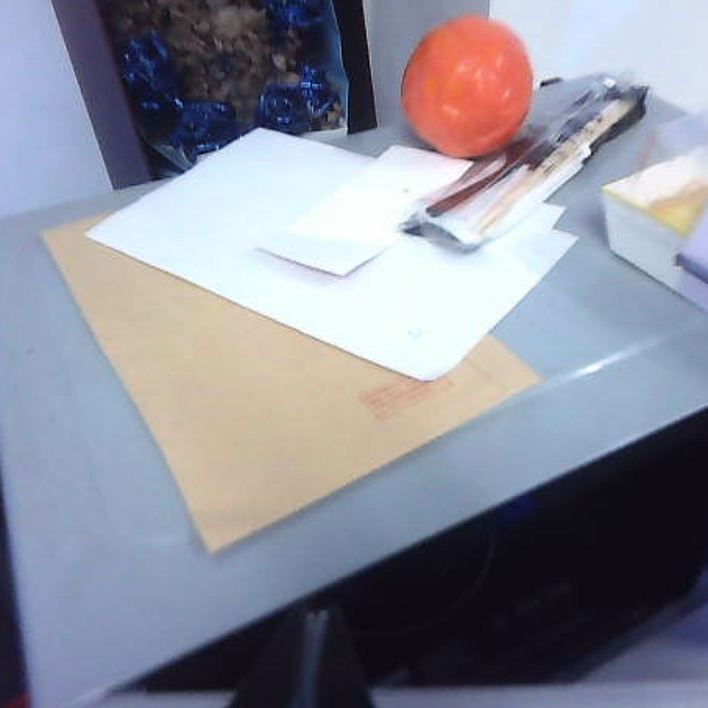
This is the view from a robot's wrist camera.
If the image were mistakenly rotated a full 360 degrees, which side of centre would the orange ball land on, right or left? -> Right
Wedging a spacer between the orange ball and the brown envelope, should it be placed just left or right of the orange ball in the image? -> Left
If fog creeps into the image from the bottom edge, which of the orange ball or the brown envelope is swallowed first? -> The brown envelope
